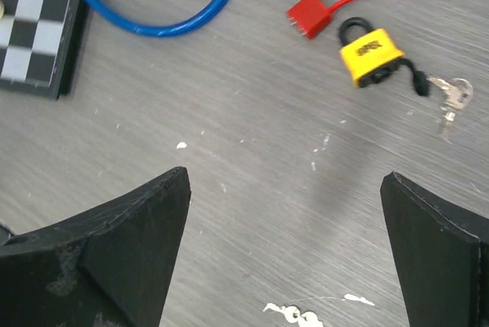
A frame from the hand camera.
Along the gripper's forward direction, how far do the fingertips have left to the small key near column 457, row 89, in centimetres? 15.4 cm ahead.
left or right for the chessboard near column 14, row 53 My answer: left.
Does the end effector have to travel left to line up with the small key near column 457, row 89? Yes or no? no
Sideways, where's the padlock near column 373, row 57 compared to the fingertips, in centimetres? 7.4 cm to the right, approximately.
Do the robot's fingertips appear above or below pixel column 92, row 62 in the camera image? The robot's fingertips appear below pixel column 92, row 62 in the camera image.
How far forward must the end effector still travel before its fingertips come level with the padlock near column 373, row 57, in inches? Around 6.8 in to go.
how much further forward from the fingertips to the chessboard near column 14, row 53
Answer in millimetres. 253 mm.
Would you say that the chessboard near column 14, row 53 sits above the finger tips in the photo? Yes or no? Yes.
